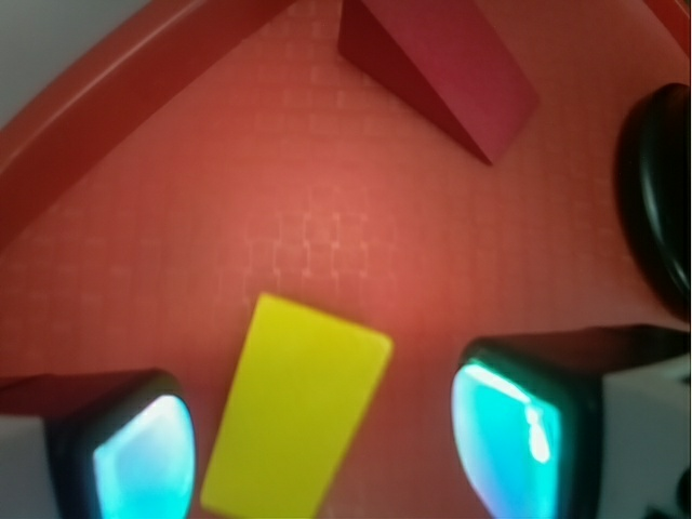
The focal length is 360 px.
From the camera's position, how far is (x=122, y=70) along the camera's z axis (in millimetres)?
92

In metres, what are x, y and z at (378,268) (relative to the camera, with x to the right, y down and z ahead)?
(0.014, 0.001, 0.103)

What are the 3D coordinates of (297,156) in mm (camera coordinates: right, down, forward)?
(-9, -32, 104)

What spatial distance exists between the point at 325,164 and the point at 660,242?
10.2 centimetres

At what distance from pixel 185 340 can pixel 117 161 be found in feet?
0.182

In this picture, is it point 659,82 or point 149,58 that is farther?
point 659,82

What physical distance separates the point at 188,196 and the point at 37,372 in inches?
2.61

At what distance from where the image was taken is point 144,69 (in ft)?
0.311

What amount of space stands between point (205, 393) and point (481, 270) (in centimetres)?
8.7

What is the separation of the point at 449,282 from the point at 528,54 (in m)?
0.082

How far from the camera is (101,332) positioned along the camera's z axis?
0.317ft

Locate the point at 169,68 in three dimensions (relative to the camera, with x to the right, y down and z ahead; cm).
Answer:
(-4.6, -5.6, 9.8)

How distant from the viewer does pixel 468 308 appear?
10.4cm

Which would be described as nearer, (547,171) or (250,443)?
(250,443)

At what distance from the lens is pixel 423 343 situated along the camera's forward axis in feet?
0.336

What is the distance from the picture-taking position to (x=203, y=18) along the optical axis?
0.315 feet

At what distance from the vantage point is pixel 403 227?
0.104m

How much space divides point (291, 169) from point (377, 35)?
1.69 inches

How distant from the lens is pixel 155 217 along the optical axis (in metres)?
0.100

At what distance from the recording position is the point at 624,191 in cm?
10.7

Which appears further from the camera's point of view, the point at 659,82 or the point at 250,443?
the point at 659,82
